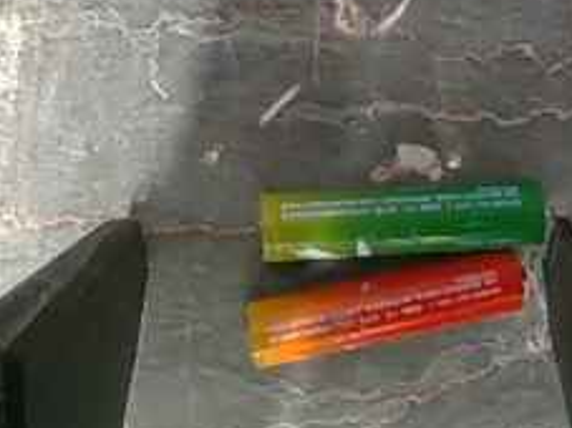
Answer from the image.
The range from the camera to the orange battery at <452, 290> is 14.9 centimetres.
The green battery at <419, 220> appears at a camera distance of 14.7 centimetres.
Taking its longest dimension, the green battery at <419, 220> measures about 4.3 centimetres.
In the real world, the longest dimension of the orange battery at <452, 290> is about 4.2 centimetres.
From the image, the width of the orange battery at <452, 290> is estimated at 1.1 centimetres.
